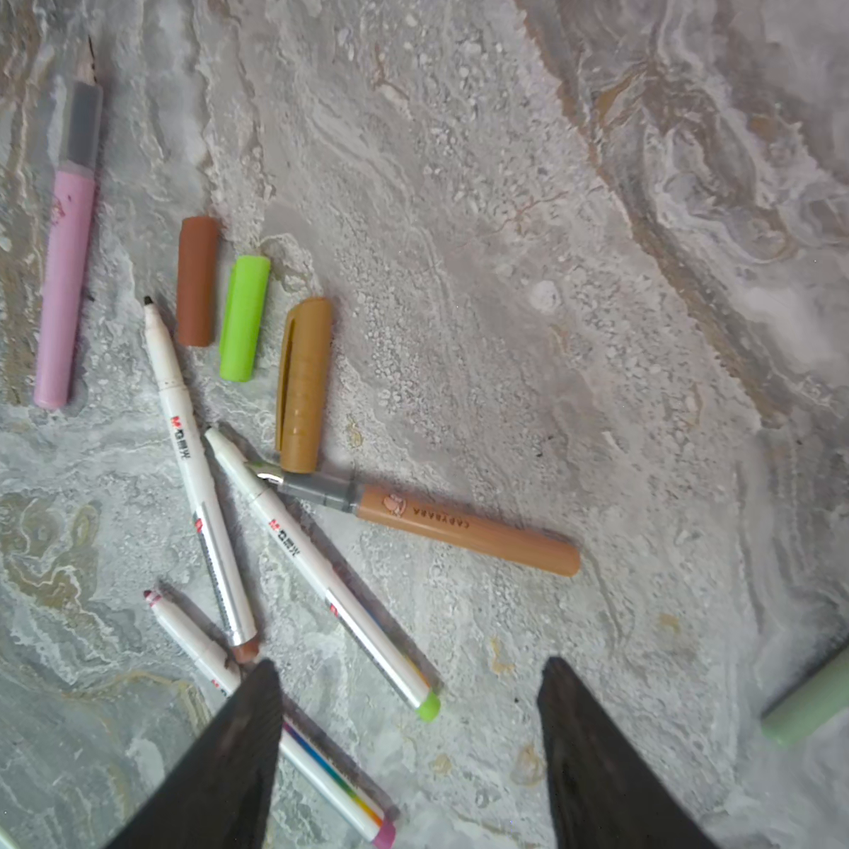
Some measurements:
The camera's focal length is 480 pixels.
Which way is the dark brown cap from the fingertips, left or right, and how far?
A. 7.5 centimetres to the right
B. 7.5 centimetres to the left
B
Compute the distance from the fingertips to the tan pen.
A. 4.6 centimetres
B. 7.7 centimetres
B
Looking at the wrist feed, should the fingers be moved up or down to point at the dark brown cap?
A. up
B. down
A
how far ahead of the gripper tips is the white pens along its axis
A. 12.9 centimetres
B. 8.5 centimetres
C. 19.5 centimetres
B
Please say if the white pens is on the left or right of the tool.
A. left
B. right
A
